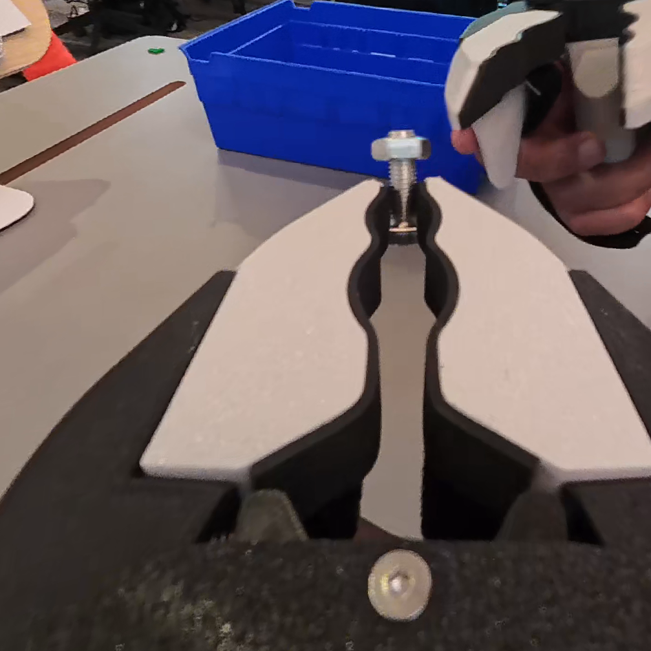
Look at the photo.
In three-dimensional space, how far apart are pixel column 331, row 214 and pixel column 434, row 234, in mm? 23 mm
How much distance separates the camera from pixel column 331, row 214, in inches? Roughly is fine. 4 in
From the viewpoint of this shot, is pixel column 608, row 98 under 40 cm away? yes
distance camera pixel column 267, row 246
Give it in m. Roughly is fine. 0.10 m
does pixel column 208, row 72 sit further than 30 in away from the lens no
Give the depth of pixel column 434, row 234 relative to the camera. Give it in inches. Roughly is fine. 4 in
